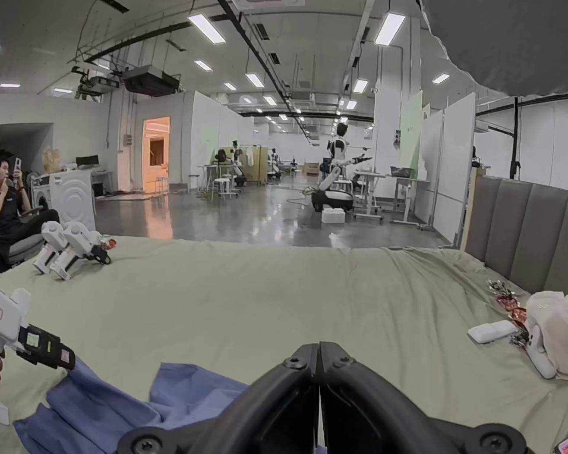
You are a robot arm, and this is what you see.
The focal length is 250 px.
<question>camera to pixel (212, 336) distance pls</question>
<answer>It's about 44.6 cm away.</answer>
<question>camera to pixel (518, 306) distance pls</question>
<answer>It's about 42.7 cm away.</answer>
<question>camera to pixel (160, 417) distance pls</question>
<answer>It's about 25.1 cm away.</answer>
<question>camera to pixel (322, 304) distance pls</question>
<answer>It's about 56.0 cm away.</answer>
